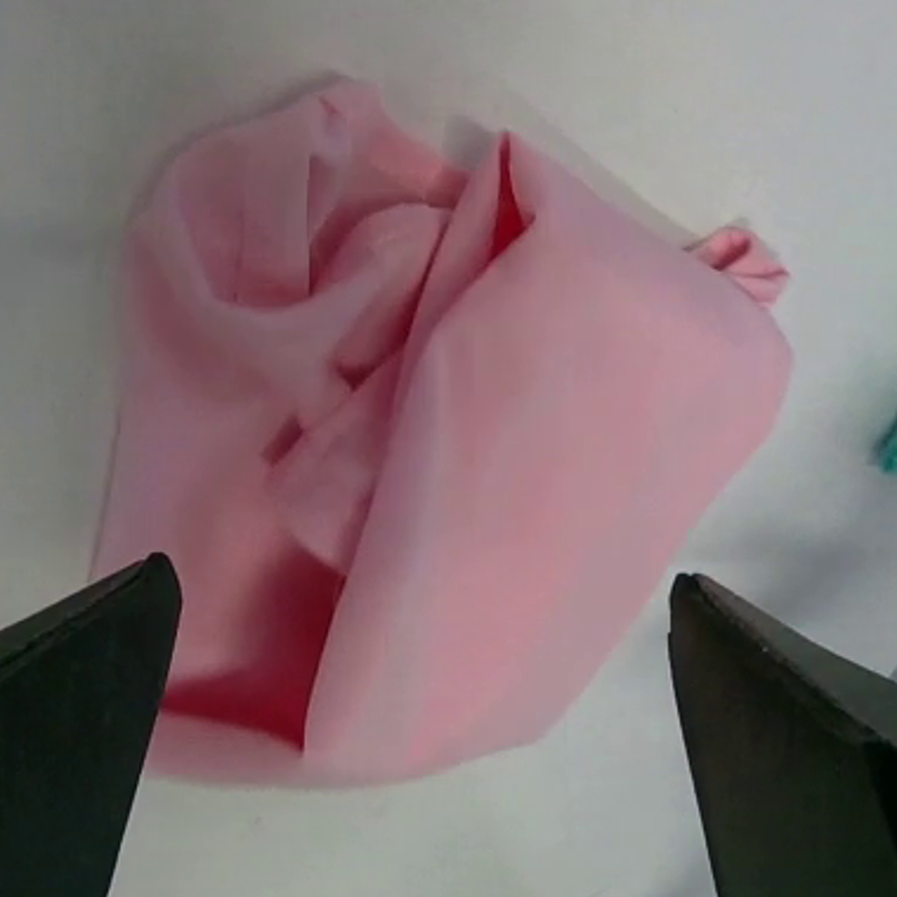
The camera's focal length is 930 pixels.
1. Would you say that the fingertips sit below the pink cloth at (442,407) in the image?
Yes.
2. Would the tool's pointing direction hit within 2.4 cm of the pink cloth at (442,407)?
No.
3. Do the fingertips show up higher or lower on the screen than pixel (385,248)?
Lower.
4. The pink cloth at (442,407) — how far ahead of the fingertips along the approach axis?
9 cm.
